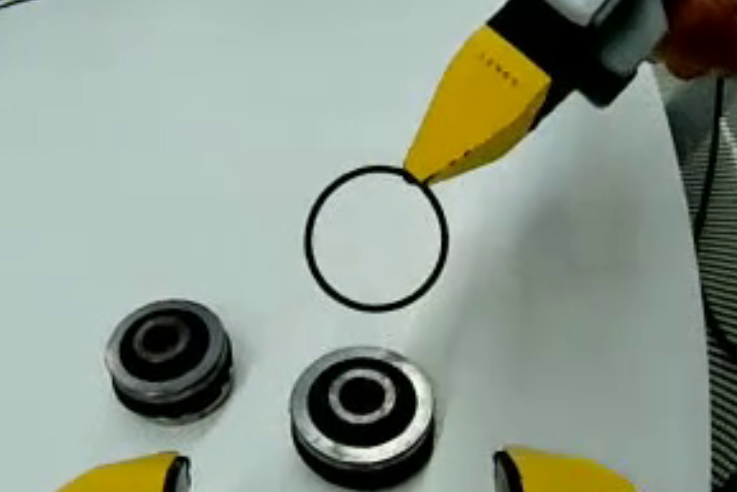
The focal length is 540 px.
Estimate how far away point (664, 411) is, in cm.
15.2
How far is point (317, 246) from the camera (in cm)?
23.5
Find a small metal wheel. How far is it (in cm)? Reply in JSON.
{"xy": [363, 404], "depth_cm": 14.9}
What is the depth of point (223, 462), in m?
0.153
